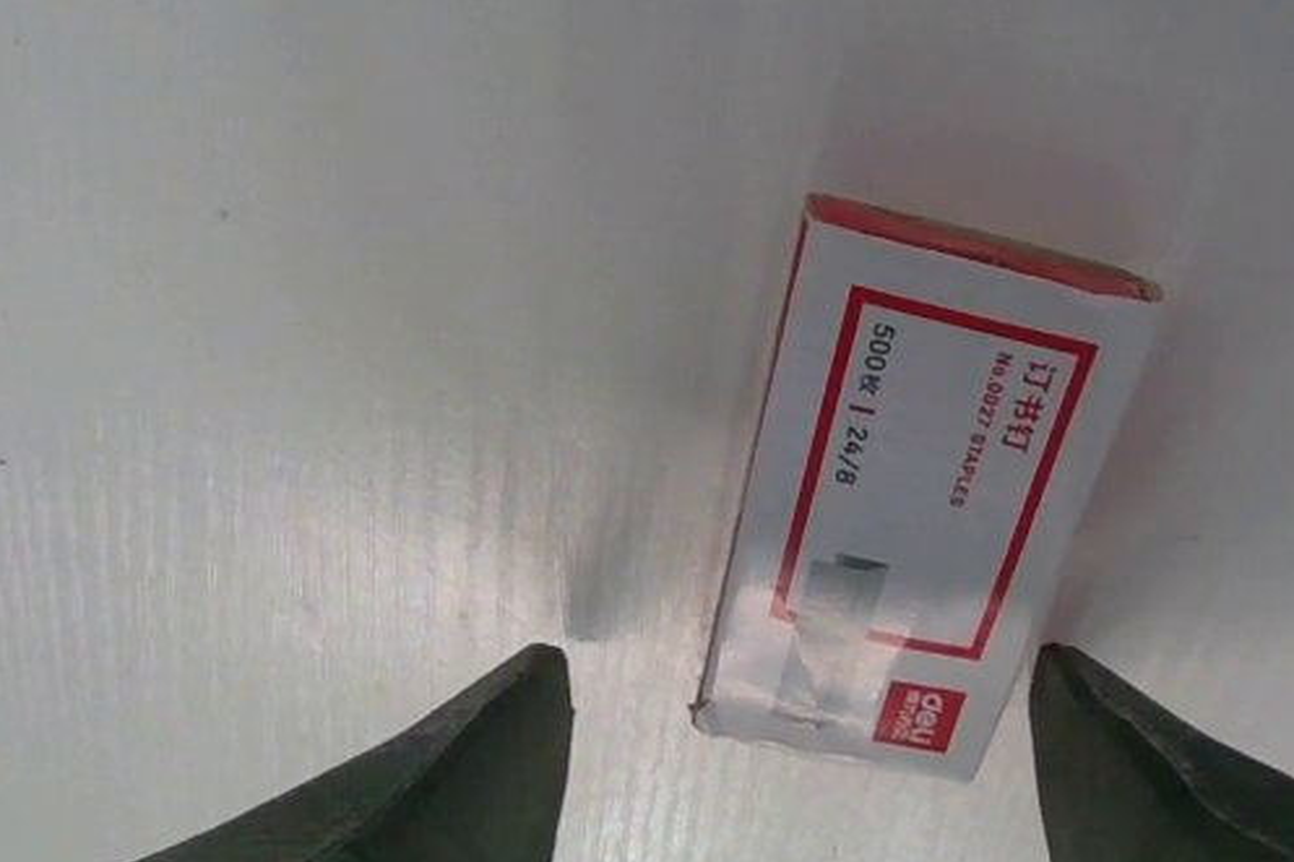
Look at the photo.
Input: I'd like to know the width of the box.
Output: 1.6 in.
